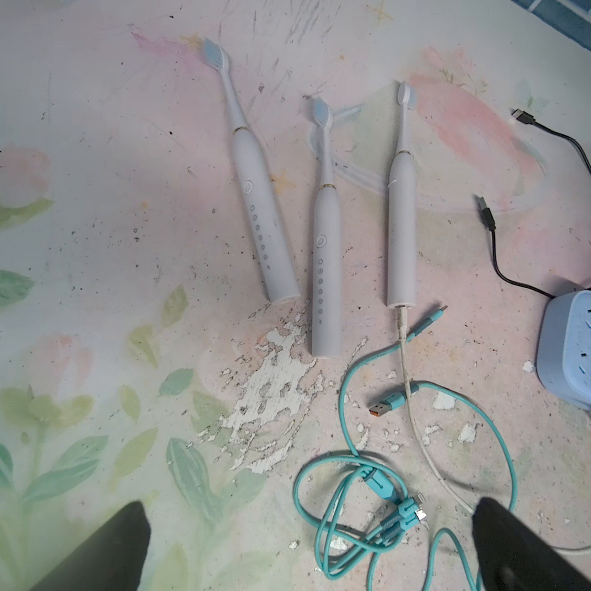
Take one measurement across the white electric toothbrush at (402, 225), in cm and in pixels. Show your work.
Physical span ≈ 20.4 cm
Opposite edges: (401, 306), (404, 82)
Apparent span = √((404 - 401)² + (306 - 82)²) = 224 px
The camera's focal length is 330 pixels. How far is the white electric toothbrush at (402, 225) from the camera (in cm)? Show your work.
Distance = focal length × physical span / apparent span = 330 × 20.4 / 224 = 30.1 cm
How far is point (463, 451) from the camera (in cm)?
29.1
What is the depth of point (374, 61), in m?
0.33
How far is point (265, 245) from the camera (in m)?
0.25
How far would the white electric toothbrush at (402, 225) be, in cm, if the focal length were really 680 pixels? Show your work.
Distance = focal length × physical span / apparent span = 680 × 20.4 / 224 = 61.9 cm
